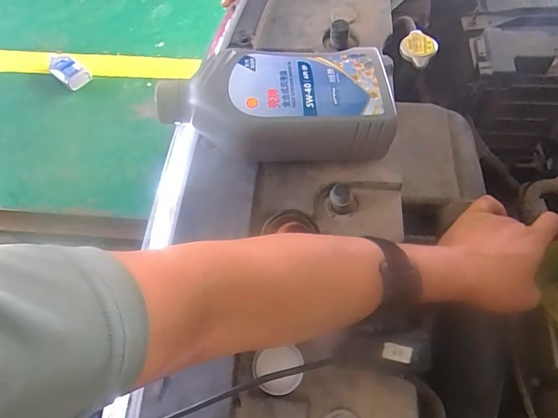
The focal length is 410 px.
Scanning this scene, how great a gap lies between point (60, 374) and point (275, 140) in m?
0.260

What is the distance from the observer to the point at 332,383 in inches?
12.94

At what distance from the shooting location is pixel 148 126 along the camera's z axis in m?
1.623

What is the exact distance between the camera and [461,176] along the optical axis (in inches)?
18.01

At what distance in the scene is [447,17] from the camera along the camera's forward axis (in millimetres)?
782

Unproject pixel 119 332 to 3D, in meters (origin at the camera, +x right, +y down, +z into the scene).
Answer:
(-0.075, 0.058, 0.194)

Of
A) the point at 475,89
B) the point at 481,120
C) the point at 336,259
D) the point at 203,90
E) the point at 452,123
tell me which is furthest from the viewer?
the point at 481,120

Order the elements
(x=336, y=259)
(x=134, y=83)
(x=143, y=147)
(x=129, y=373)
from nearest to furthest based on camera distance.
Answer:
(x=129, y=373) → (x=336, y=259) → (x=143, y=147) → (x=134, y=83)

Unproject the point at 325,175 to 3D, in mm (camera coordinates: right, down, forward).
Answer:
(46, -33, 409)

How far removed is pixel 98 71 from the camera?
183.4 centimetres

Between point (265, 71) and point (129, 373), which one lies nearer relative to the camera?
point (129, 373)

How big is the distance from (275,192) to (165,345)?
8.28 inches

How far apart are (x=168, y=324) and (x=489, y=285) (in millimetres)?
268

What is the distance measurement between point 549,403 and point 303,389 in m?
0.336

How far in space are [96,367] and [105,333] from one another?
0.015 meters

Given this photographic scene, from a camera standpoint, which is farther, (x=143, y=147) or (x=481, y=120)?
(x=143, y=147)

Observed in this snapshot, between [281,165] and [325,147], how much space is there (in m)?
0.048

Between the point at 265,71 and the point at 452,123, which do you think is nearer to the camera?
the point at 265,71

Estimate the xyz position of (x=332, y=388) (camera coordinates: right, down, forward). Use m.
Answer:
(0.043, 0.143, 0.327)

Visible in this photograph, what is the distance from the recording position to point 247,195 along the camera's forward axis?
38.4 cm

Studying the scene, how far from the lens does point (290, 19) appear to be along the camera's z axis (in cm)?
52.0

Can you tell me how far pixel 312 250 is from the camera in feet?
0.925

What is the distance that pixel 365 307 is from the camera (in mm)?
303
